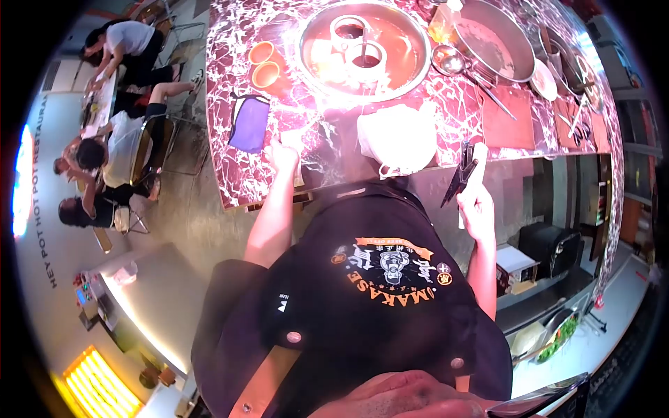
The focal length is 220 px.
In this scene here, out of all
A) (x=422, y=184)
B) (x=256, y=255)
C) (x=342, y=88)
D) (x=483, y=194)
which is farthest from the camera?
(x=422, y=184)

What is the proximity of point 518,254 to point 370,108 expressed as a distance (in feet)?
4.902

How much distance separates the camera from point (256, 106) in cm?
58.9

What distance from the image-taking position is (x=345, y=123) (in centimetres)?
59.3

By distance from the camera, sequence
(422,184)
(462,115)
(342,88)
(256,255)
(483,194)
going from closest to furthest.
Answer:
(483,194) < (256,255) < (462,115) < (342,88) < (422,184)

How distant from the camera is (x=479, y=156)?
29.3 cm

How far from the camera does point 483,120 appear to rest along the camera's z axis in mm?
524

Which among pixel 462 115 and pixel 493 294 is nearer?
pixel 493 294

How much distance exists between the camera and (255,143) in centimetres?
60.4

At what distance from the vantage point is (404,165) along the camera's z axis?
0.431 meters

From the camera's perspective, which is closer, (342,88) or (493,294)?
(493,294)

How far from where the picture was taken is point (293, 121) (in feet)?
1.986

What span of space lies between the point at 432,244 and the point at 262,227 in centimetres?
33.2

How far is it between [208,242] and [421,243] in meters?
1.718

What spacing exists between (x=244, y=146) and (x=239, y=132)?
56 mm

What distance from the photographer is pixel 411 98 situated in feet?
1.791

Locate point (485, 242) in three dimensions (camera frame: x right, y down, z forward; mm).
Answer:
(280, 56, 343)

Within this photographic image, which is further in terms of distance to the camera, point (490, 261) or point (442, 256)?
point (490, 261)

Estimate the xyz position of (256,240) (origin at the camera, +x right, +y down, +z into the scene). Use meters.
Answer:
(-0.176, 0.054, 0.417)

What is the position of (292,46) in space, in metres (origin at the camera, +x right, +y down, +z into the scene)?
(-0.160, -0.548, 0.529)

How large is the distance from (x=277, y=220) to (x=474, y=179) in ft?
1.301

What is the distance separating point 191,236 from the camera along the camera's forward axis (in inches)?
58.83

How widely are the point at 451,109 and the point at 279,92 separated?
0.530 m
